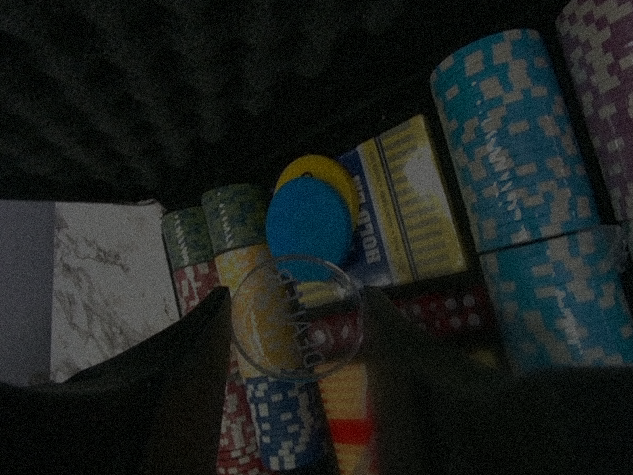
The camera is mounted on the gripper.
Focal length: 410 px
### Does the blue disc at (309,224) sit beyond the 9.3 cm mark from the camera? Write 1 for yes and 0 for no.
1

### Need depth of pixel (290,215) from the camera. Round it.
About 20 cm.

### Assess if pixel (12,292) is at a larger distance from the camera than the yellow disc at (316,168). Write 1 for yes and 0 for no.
1

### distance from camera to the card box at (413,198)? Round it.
Maybe 17 cm.

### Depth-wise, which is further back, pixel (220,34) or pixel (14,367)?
That's pixel (14,367).

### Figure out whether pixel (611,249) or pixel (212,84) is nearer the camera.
Should be pixel (611,249).

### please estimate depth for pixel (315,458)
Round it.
Maybe 21 cm.

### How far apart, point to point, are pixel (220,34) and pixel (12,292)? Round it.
Around 56 cm, point to point.

